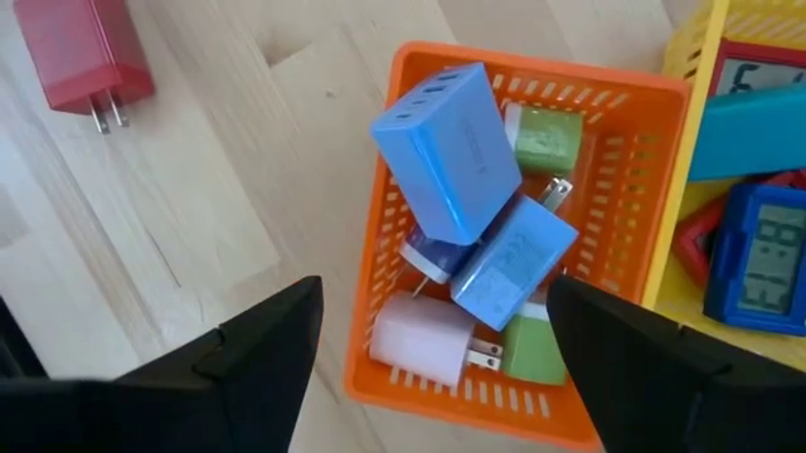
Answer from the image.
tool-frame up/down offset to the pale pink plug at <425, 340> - 6 cm down.
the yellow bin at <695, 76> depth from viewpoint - 14 cm.
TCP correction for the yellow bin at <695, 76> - 9 cm right; 5 cm up.
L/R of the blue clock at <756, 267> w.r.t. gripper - Right.
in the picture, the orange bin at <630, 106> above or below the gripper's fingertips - Above.
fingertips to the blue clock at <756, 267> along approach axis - 6 cm.
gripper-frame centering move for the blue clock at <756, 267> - 14 cm right; 2 cm down.
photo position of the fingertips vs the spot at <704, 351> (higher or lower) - Higher.
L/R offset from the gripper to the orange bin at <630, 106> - 8 cm right.
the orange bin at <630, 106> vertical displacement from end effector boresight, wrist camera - 4 cm up.
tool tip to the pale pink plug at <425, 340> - 8 cm.
